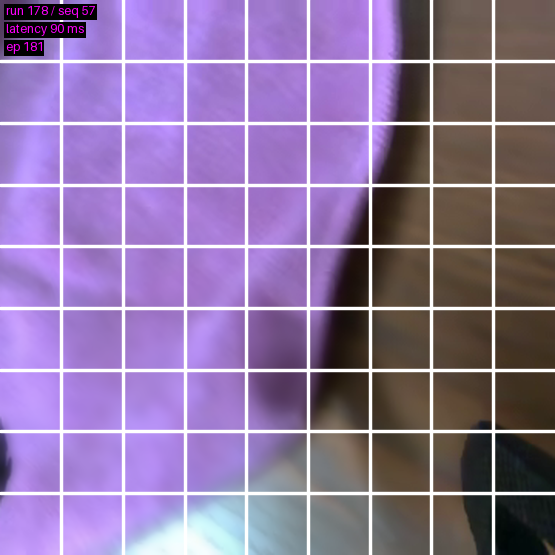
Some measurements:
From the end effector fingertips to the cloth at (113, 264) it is 4.8 inches.
